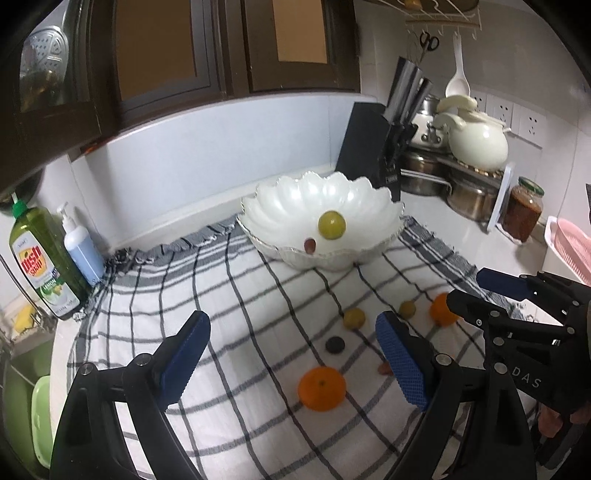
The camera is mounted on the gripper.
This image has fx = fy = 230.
How about the green round fruit at column 331, row 224, does it exceed 4 inches across?
no
At what distance from the camera does the white scalloped bowl appear?
17.3 inches
Which is closer: the green round fruit at column 331, row 224, the grey-and-white checked cloth?
the grey-and-white checked cloth
Distance between the white scalloped bowl at column 277, row 219 and the green round fruit at column 331, row 224 please
4.8 inches
